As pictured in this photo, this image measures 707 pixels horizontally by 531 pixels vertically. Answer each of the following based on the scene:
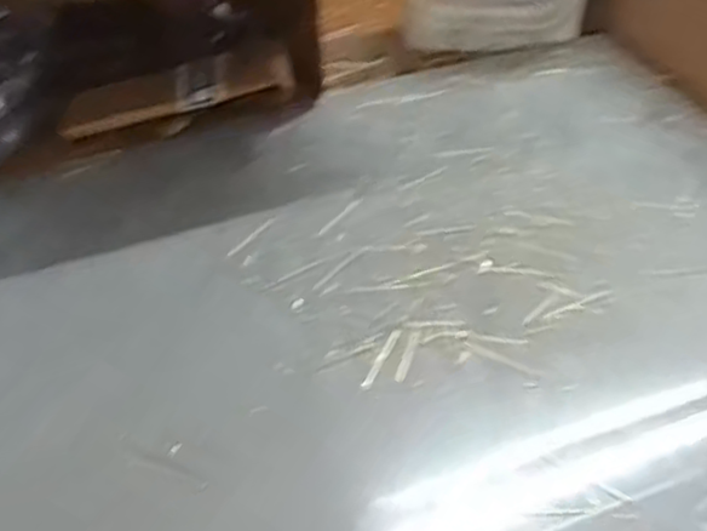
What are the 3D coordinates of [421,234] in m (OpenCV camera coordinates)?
(0.053, -0.026, 0.661)

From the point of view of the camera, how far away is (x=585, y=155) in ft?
2.440

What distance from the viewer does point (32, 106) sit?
726mm

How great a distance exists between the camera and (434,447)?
521 millimetres

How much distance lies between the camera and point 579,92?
822mm

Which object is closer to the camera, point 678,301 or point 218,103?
point 678,301

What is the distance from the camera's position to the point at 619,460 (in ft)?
1.704

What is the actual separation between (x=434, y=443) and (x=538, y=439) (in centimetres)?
6.4

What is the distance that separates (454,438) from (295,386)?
0.342ft

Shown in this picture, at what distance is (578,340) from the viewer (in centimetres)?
58.2

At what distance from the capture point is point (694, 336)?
58.9cm

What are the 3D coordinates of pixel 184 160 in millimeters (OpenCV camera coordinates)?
(-141, -89, 702)

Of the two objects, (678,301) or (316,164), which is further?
(316,164)

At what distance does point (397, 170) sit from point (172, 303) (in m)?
0.233

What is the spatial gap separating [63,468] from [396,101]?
45.6 centimetres

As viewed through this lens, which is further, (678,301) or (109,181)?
(109,181)

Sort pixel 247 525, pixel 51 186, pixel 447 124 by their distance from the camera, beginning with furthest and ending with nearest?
pixel 447 124 > pixel 51 186 > pixel 247 525

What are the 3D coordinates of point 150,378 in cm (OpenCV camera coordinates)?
(-12.9, 7.0, 54.7)

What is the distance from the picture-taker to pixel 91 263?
2.056 feet

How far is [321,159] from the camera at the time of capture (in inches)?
28.19

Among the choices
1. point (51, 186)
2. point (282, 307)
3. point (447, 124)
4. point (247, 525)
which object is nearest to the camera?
point (247, 525)

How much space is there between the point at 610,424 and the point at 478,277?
0.456ft

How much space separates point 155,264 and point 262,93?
0.183 metres
